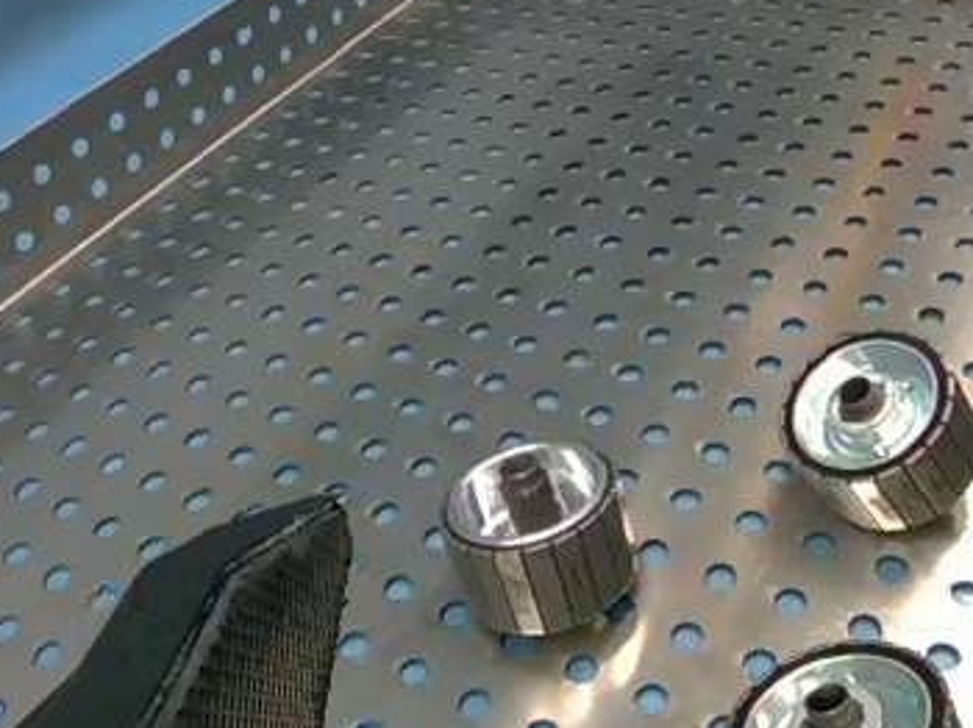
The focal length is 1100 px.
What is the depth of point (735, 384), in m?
0.26
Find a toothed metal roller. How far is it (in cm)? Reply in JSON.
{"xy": [885, 434], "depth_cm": 21.1}
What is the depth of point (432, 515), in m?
0.24
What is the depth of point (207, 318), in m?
0.30
